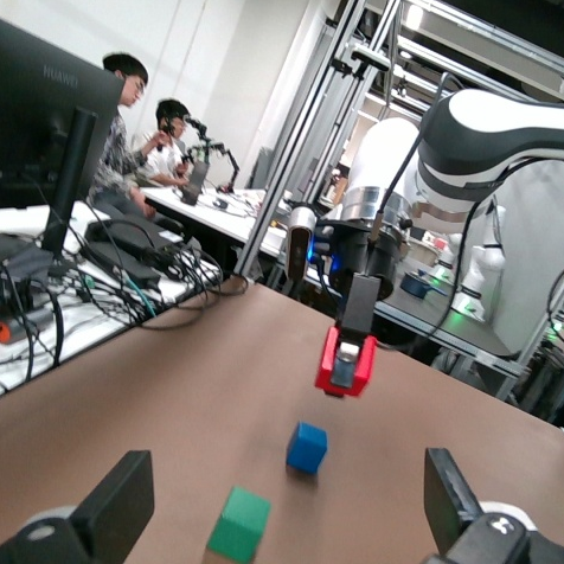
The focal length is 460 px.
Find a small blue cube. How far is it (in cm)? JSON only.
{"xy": [308, 444], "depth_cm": 68.1}
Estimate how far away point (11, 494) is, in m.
0.462
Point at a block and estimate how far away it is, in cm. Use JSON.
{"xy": [239, 527], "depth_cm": 49.2}
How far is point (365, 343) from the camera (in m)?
0.584
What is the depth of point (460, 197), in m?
0.575
